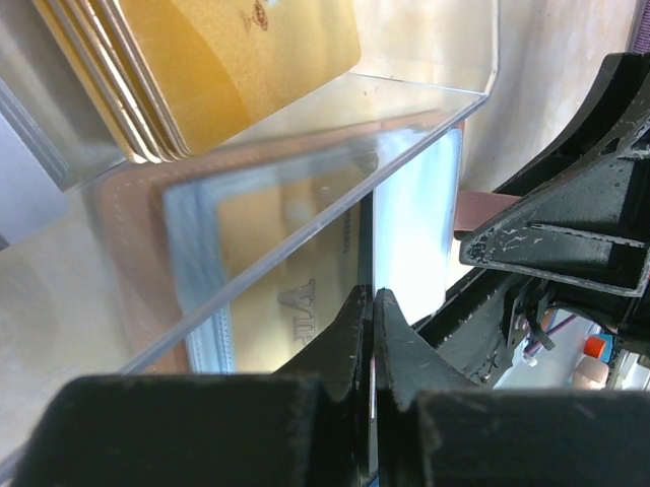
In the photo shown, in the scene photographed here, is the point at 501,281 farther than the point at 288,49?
Yes

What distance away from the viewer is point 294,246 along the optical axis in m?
0.145

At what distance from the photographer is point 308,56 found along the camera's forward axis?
0.104 metres

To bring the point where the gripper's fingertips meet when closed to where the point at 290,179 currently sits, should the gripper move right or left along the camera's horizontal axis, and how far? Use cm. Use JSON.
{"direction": "left", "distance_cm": 2.6}

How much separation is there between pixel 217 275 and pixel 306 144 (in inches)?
1.90

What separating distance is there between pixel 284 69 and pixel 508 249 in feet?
0.469

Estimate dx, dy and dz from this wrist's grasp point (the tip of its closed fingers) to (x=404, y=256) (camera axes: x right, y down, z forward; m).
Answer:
(0.020, -0.014, 0.046)

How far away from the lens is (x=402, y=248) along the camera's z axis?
0.628 ft

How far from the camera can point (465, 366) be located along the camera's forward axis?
1.033ft

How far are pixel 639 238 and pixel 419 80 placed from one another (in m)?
0.115

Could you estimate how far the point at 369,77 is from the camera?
0.153 metres

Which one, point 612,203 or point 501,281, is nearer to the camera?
point 612,203

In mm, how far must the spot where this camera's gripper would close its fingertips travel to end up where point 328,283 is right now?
24

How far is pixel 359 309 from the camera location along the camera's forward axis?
4.68 inches

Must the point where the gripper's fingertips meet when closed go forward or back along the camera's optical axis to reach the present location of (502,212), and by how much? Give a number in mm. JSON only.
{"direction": "forward", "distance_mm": 47}

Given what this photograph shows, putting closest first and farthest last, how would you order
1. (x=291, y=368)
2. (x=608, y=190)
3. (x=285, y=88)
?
(x=291, y=368), (x=285, y=88), (x=608, y=190)

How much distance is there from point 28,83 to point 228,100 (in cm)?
3.8

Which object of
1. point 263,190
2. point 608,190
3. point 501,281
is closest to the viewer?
point 263,190

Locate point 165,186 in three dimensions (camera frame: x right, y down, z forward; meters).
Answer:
(-0.039, -0.014, 0.112)

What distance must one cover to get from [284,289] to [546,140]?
0.237 metres

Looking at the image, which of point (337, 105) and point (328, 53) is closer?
point (328, 53)

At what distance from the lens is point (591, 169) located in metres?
0.170

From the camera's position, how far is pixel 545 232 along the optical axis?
0.626 feet

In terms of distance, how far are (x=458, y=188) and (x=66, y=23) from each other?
0.562 ft

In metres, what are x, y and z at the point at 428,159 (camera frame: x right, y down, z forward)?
(0.044, -0.035, 0.183)

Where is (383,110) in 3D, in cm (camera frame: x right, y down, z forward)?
(2.2, -5.0, 16.2)

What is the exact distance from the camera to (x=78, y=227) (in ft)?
0.334
